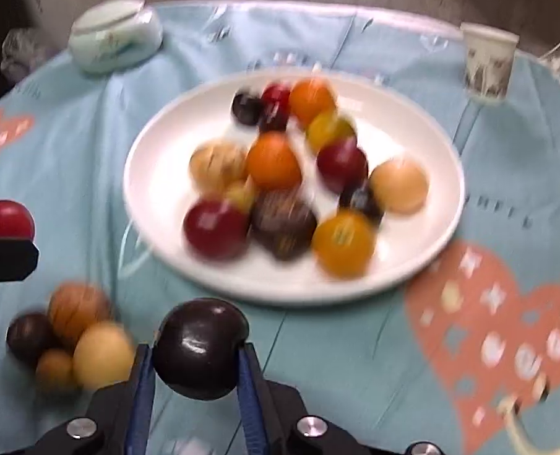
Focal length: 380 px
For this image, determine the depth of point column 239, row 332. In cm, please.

About 11.7 centimeters from the camera.

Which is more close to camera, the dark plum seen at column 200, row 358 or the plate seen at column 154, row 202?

That would be the dark plum.

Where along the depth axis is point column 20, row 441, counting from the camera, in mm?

Depth: 160 millimeters.

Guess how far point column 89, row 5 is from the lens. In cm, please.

I'd say 114.8 centimeters.

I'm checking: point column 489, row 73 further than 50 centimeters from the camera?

no

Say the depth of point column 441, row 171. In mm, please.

The camera is 272 millimeters from point column 441, row 171.

